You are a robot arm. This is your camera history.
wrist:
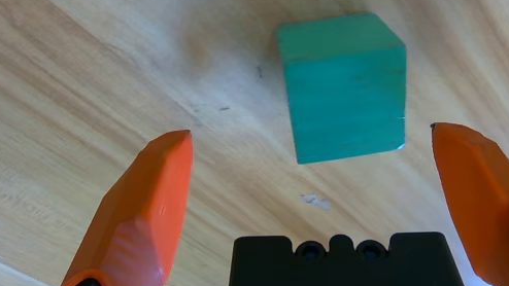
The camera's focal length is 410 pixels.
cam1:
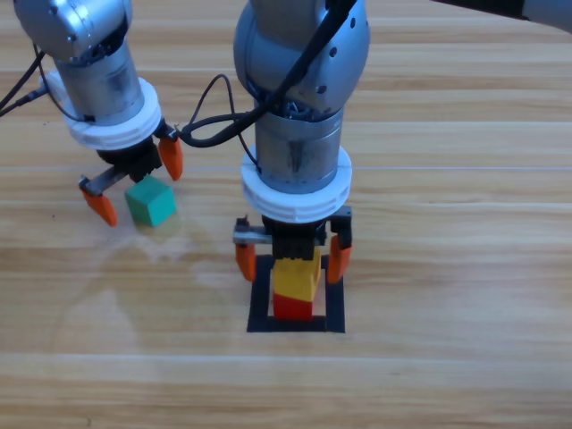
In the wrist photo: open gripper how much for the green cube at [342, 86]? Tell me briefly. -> It's about 40 millimeters across.
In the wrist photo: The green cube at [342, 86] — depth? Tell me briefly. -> Its depth is about 134 millimeters.
